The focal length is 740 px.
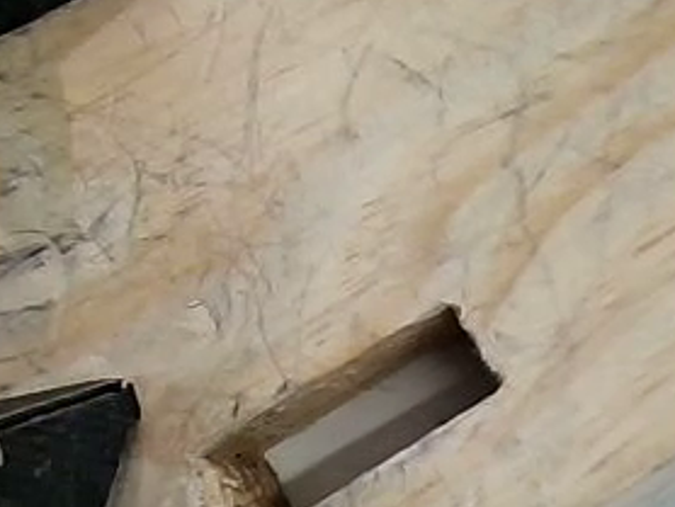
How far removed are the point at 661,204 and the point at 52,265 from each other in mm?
87

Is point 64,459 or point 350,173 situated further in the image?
point 350,173

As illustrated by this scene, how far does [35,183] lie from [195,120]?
0.083 ft

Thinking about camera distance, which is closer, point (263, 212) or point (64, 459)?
point (64, 459)

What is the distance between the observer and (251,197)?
114 millimetres

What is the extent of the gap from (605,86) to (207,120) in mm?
60

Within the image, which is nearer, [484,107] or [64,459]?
[64,459]

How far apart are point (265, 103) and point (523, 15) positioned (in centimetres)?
4.2

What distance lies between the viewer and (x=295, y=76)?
122 millimetres

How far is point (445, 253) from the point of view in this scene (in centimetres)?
10.2

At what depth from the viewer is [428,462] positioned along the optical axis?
88 mm

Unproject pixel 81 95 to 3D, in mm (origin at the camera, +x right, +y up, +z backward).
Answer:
(-38, 23, -128)

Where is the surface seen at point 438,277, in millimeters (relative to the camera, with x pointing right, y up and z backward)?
(14, -3, -101)

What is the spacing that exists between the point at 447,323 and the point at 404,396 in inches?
0.46

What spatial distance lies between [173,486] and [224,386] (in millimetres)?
14

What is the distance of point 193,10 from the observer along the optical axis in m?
0.13

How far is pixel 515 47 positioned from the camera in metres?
0.12

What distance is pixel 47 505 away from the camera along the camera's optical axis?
84 millimetres

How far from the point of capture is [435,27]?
12.0 cm

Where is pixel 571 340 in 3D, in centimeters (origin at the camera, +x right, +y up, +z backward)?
(3.0, -1.1, -9.1)

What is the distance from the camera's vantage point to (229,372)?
0.334 feet
